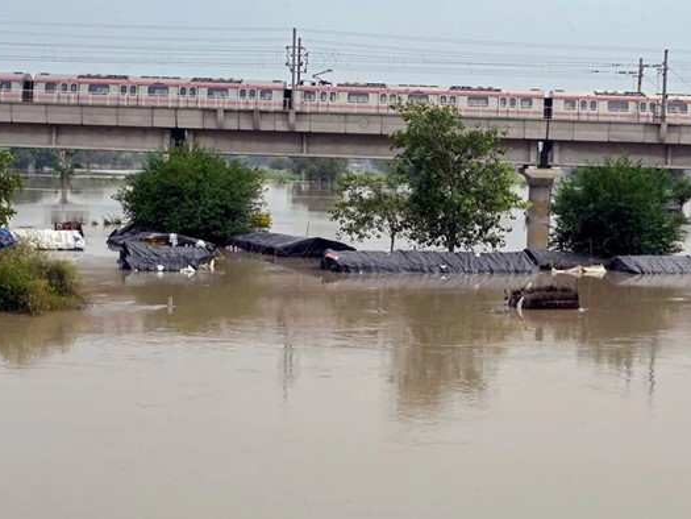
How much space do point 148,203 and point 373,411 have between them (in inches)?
1213

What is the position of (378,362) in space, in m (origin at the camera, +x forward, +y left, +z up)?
(24.69, -0.69, -2.16)

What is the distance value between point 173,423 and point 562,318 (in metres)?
15.4

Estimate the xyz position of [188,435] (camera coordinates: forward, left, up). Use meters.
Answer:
(18.28, 2.41, -2.71)

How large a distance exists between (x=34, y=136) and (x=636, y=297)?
28.8 meters

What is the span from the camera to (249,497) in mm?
15411

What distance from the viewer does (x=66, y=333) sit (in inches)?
1071

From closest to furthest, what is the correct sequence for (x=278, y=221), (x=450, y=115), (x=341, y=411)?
(x=341, y=411), (x=450, y=115), (x=278, y=221)

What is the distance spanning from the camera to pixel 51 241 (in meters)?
47.4

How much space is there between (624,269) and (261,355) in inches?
908

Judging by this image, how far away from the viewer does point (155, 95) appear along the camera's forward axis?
61.8 meters

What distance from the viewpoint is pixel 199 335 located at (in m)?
27.8

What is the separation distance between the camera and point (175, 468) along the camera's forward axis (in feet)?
54.3

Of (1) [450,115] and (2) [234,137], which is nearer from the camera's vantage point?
(1) [450,115]

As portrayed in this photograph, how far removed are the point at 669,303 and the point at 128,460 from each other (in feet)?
76.2

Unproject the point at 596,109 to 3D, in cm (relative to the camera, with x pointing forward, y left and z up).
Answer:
(6211, -1331, 792)

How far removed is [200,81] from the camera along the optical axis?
62.3 meters

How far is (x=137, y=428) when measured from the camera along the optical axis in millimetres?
18606

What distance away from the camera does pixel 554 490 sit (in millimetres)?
15913

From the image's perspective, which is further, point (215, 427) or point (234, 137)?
point (234, 137)

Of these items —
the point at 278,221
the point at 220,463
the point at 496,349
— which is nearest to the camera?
the point at 220,463

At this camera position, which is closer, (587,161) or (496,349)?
(496,349)

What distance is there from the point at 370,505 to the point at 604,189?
33283 mm
